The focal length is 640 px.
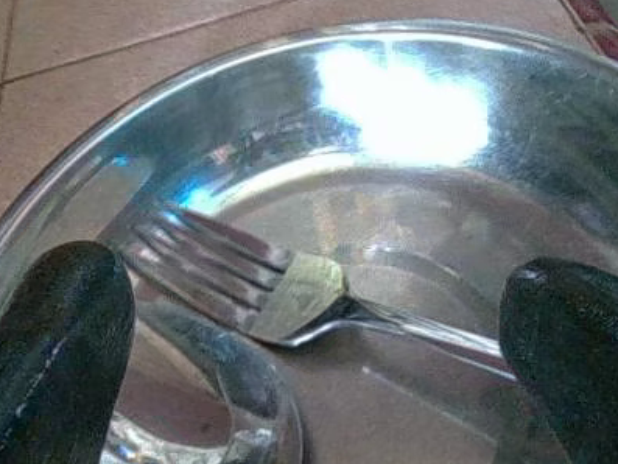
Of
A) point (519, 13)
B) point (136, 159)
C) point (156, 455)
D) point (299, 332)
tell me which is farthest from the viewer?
point (519, 13)

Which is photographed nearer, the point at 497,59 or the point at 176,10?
the point at 497,59

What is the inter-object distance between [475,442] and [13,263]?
0.115 m

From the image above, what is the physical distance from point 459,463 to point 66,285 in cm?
8.7

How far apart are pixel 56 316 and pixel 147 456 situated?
0.201 ft

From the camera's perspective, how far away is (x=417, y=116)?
0.163 m

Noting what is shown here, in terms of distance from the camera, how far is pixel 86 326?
0.262 ft

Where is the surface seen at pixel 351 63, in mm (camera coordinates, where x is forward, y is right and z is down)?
(166, 11, -44)

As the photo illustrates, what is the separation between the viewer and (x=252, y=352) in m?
0.145

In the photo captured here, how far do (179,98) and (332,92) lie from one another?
0.133 ft

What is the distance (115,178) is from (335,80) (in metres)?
0.064

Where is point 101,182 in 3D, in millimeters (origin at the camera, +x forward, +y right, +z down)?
(165, -54, -13)

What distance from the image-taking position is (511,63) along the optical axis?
145mm

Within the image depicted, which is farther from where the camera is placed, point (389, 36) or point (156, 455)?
point (389, 36)

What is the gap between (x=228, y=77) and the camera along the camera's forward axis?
0.168 m

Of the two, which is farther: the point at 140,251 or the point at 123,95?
the point at 123,95

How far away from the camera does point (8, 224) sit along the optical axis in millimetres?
157

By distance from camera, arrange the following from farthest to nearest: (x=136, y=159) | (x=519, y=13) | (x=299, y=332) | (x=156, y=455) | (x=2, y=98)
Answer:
(x=2, y=98) > (x=519, y=13) > (x=136, y=159) > (x=299, y=332) > (x=156, y=455)

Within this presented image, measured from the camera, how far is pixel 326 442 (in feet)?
0.439

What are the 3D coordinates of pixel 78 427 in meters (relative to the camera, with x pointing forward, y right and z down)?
(0.076, -0.029, 0.024)

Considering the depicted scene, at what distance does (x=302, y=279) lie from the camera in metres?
0.153

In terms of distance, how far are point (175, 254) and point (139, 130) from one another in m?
0.035

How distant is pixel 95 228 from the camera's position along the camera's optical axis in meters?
0.165
